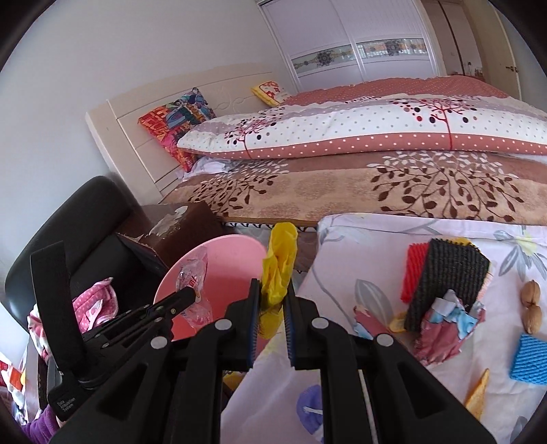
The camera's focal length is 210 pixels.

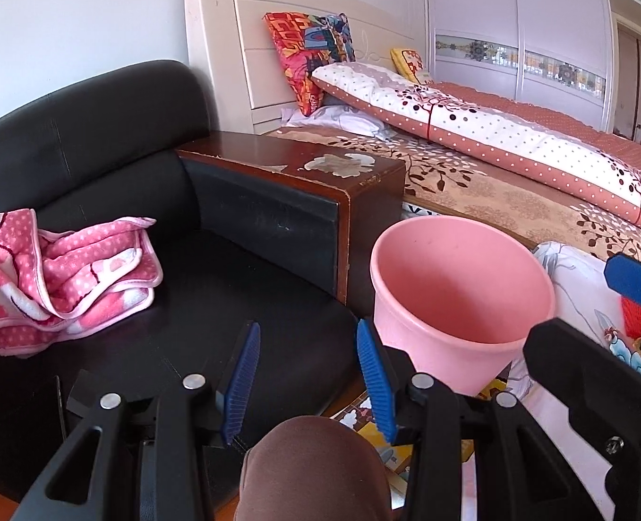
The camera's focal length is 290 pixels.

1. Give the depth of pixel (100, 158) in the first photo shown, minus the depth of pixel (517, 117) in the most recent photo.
0.17 m
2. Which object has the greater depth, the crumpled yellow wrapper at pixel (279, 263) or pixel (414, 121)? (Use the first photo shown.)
pixel (414, 121)
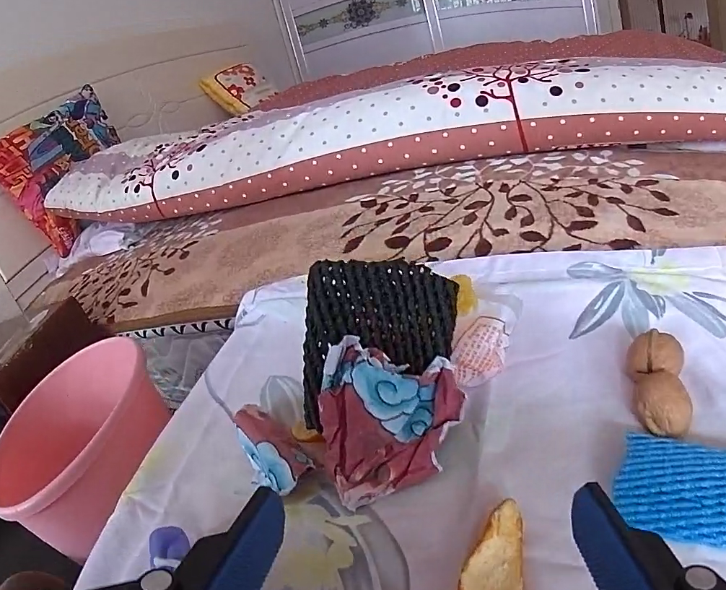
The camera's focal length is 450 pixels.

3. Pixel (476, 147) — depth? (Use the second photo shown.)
approximately 0.59 m
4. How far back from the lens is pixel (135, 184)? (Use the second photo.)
approximately 0.53 m
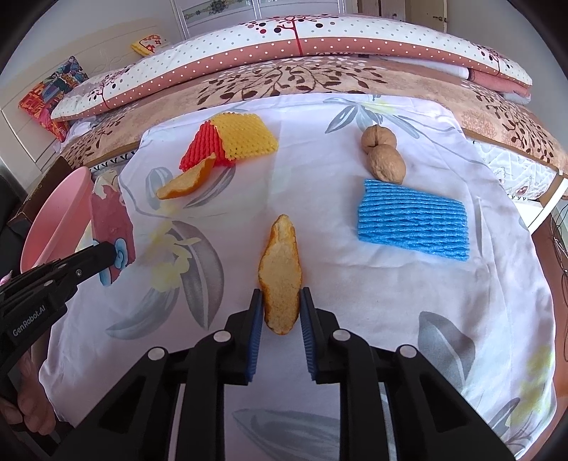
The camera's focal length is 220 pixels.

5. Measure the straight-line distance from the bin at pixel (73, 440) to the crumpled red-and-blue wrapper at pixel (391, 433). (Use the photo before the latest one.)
approximately 0.43 m
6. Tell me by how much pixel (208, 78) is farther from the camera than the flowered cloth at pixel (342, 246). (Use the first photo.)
approximately 0.76 m
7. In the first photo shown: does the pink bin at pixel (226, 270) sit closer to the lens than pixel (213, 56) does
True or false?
true
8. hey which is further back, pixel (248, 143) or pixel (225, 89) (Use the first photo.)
pixel (225, 89)
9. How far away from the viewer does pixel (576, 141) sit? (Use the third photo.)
approximately 0.51 m
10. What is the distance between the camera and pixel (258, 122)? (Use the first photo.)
approximately 0.68 m
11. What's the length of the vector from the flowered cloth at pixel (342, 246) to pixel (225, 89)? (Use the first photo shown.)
approximately 1.41 m
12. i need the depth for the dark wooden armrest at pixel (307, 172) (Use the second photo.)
approximately 0.41 m
